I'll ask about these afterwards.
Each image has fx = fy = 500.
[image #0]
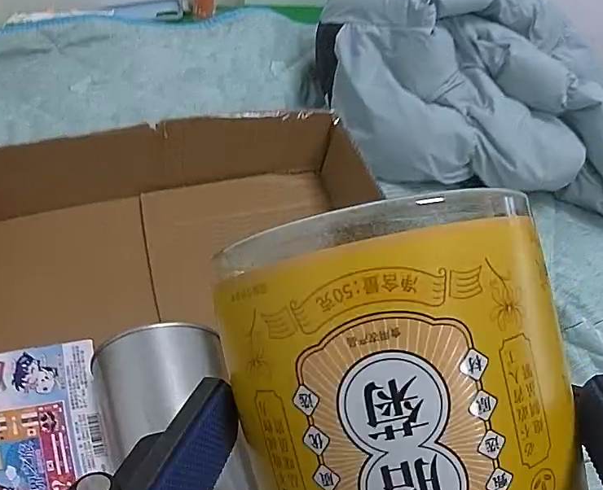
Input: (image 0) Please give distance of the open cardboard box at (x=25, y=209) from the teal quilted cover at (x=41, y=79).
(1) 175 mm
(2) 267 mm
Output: (2)
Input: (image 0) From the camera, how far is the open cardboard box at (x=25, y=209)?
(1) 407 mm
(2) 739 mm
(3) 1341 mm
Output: (1)
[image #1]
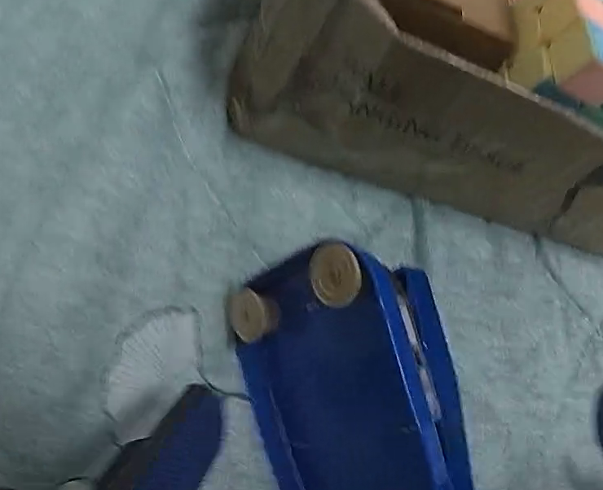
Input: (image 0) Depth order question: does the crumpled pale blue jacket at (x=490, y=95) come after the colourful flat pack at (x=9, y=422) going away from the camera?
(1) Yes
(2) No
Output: (1)
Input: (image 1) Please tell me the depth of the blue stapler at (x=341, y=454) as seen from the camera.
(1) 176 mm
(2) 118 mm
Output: (2)
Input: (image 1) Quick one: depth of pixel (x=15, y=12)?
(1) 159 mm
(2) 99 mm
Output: (1)
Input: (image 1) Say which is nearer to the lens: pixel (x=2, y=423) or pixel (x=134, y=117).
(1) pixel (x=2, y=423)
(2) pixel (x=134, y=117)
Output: (1)
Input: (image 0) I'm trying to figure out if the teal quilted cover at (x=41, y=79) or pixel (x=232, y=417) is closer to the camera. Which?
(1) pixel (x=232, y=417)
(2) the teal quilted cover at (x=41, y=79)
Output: (1)
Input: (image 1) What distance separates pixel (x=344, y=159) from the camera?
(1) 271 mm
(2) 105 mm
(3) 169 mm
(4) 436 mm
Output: (3)
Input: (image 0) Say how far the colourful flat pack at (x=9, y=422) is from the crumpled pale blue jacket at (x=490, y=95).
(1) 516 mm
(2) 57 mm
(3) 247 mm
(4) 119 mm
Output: (1)
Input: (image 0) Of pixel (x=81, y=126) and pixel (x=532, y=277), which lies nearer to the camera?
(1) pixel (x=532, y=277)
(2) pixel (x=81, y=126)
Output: (1)
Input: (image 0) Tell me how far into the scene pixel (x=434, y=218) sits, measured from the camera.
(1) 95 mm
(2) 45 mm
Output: (1)
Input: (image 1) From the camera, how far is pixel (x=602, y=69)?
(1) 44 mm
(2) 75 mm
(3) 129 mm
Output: (3)
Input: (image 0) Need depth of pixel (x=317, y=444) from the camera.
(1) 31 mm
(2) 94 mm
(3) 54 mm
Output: (2)
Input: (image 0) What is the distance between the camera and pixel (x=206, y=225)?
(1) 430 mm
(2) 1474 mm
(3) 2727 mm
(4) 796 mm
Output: (1)
